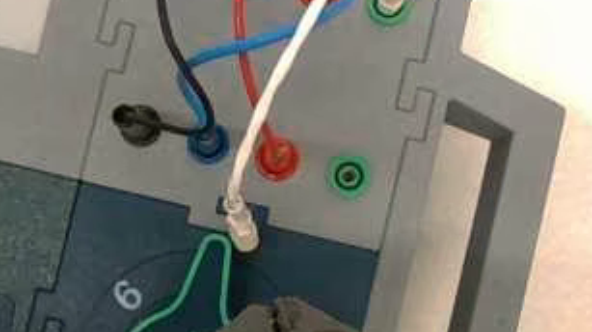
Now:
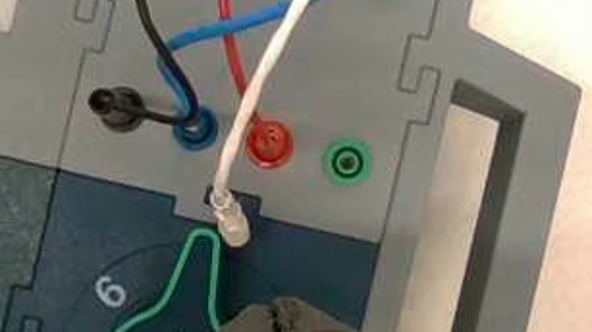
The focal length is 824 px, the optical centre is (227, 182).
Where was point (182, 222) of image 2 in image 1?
[195, 231]
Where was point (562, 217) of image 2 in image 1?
[552, 233]
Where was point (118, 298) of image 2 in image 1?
[135, 301]
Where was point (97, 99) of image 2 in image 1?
[120, 114]
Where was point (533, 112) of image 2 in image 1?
[521, 132]
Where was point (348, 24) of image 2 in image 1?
[350, 47]
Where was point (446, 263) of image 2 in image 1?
[443, 277]
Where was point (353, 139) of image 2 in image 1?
[354, 154]
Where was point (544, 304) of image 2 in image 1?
[536, 316]
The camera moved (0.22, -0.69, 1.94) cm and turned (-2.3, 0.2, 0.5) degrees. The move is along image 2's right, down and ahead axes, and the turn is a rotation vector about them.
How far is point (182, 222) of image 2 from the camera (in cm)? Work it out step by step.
Same point in image 1: (195, 231)
Lens distortion: small
Without the rotation = (195, 231) rotated by (2.3, -0.2, -0.5) degrees = (192, 198)
Shift in y = 198 - 222 = -24 px
Pixels from centre = 198 - 182 = 16 px
Depth = (focal length * move down - pixels from centre * move ahead) / shift = (824 * (-0.69) - 16 * 1.94) / (-24) = (-568.56 - 31.04) / (-24) = -599.6 / (-24) = 25.0 cm
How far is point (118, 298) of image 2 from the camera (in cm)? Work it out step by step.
Same point in image 1: (135, 301)
Lens distortion: small
Without the rotation = (135, 301) rotated by (2.3, -0.2, -0.5) degrees = (133, 268)
Shift in y = 268 - 298 = -30 px
Pixels from centre = 268 - 182 = 86 px
Depth = (focal length * move down - pixels from centre * move ahead) / shift = (824 * (-0.69) - 86 * 1.94) / (-30) = (-568.56 - 166.84) / (-30) = -735.4 / (-30) = 24.5 cm
